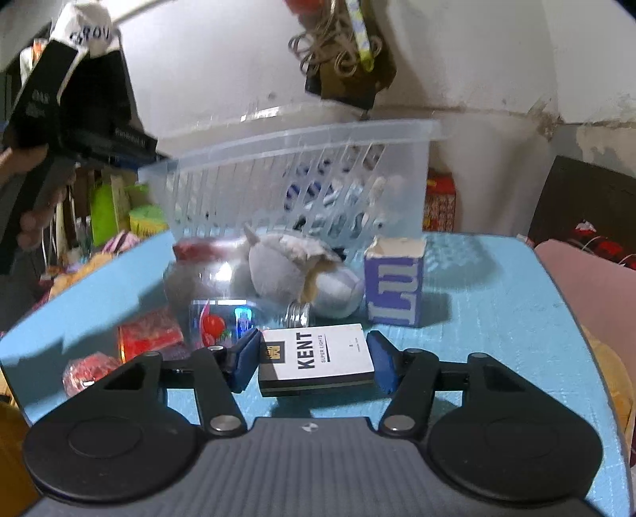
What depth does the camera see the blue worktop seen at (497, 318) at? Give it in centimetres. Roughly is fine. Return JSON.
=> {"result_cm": 18}
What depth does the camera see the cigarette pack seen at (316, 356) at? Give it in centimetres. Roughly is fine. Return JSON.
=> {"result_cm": 12}
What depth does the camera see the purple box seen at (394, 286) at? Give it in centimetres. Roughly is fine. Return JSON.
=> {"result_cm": 18}
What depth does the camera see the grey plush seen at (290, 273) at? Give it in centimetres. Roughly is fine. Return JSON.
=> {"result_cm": 18}
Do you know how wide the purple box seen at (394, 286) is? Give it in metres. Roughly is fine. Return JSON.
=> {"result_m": 0.04}
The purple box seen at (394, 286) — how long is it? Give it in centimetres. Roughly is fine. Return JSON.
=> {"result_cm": 6}
